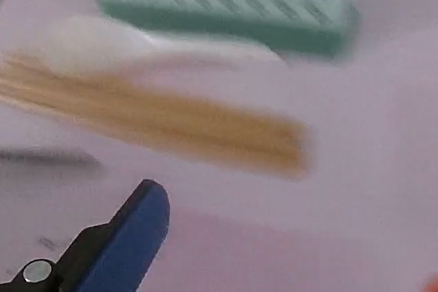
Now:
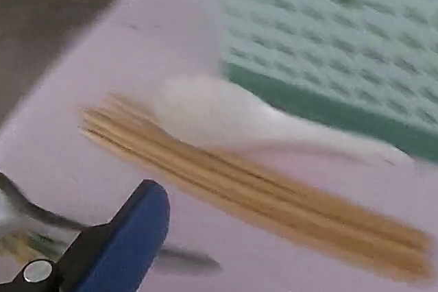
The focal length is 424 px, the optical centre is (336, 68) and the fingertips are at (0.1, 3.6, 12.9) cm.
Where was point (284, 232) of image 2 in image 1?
[158, 145]
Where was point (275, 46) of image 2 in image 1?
out of view
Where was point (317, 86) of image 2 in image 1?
[179, 0]
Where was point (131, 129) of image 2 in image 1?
[23, 78]
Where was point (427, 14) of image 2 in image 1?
out of view
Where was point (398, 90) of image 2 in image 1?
out of view
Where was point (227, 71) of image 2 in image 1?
[103, 9]
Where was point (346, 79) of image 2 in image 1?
out of view
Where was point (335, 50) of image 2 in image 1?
out of view
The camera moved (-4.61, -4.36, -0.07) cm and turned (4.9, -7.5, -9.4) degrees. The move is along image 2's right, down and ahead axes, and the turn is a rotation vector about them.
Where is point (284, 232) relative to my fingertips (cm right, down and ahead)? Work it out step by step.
In image 1: (158, 145)
Lens distortion: too large to triangulate
Depth by eye ≈ 20.8 cm
Right of the camera ≈ -2.7 cm
Down from the camera ≈ 8.6 cm
Offset = (right, down, depth) − fingertips = (-2.7, 8.6, 20.8) − (0.1, 3.6, 12.9) = (-2.8, 5.0, 7.9) cm
Would the fingertips close on that exact spot? no
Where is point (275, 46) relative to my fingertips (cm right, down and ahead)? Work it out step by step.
In image 1: out of view, so can't triangulate
Depth by eye ≈ 25.8 cm
Right of the camera = (x − centre x) × depth ÷ focal length = (275 − 336) × 25.8 ÷ 424 = -3.7 cm
Down from the camera = (y − centre y) × depth ÷ focal length = (46 − 68) × 25.8 ÷ 424 = -1.3 cm
Offset = (right, down, depth) − fingertips = (-3.7, -1.3, 25.8) − (0.1, 3.6, 12.9) = (-3.8, -4.9, 12.9) cm
Would the fingertips close on that exact spot? no
